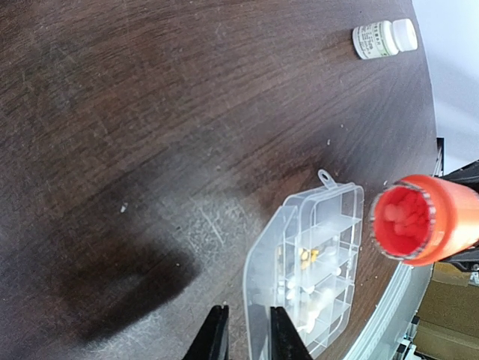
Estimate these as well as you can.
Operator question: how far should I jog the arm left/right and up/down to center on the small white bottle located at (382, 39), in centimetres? right: 10.2cm and up: 12.8cm
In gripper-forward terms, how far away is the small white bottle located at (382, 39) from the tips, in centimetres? 12.3cm
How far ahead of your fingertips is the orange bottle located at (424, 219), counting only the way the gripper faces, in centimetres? 2.2cm
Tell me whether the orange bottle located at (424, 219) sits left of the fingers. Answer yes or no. no
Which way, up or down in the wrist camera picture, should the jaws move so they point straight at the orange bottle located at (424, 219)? up
